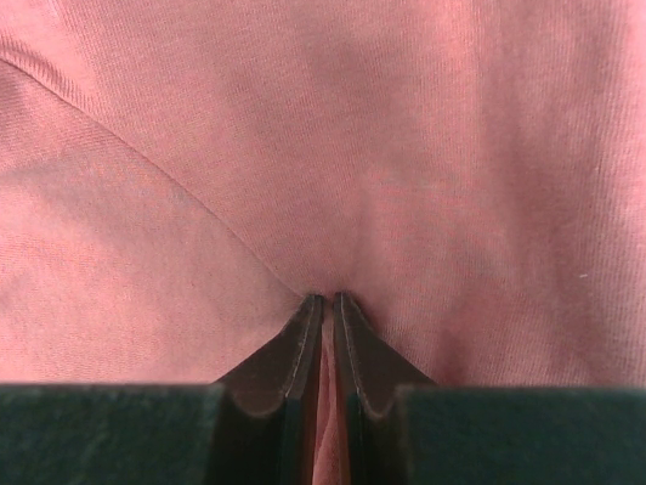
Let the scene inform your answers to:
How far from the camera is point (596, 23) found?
0.281 ft

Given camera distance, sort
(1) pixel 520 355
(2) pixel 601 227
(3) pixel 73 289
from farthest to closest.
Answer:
1. (3) pixel 73 289
2. (1) pixel 520 355
3. (2) pixel 601 227

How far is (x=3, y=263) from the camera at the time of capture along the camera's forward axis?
131 millimetres

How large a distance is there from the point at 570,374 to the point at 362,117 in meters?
0.08

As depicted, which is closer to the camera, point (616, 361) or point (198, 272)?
point (616, 361)

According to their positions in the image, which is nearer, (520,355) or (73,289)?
(520,355)

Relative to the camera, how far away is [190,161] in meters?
0.12

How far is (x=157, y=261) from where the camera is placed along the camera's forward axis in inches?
5.28

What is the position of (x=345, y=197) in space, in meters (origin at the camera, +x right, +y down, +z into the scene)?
(0.006, -0.012, 0.129)

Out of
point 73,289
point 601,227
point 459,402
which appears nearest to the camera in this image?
point 459,402

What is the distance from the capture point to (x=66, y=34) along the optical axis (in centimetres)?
11.0

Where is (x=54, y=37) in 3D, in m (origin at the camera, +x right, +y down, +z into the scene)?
(-0.062, -0.048, 0.110)

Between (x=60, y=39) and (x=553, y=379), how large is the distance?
0.14 metres

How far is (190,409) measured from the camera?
0.03 meters

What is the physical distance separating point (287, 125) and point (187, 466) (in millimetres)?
101

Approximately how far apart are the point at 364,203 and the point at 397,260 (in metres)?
0.02

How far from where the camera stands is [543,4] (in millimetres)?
91

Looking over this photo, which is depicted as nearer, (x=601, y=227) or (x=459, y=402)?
(x=459, y=402)

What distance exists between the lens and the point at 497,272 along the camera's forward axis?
0.12m

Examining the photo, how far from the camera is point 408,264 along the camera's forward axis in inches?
5.12

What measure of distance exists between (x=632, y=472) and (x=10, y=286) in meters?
0.15

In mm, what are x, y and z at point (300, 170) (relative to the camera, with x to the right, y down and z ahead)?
(-6, -19, 127)

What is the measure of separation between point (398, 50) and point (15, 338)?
13.2 cm
